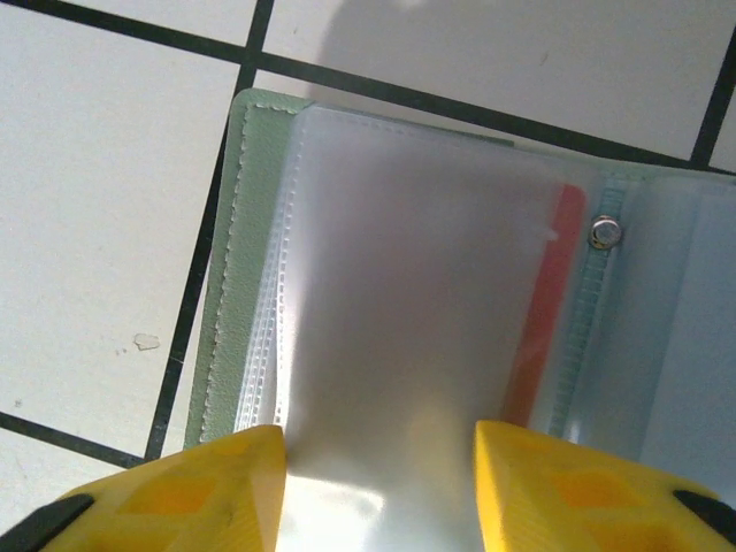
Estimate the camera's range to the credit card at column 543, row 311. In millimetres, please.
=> 89
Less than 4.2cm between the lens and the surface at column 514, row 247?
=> no
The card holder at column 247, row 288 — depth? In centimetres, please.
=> 10.4
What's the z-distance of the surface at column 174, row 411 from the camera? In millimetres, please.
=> 109
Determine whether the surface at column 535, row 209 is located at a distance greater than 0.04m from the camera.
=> yes
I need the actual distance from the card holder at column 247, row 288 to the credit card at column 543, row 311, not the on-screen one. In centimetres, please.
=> 6.4
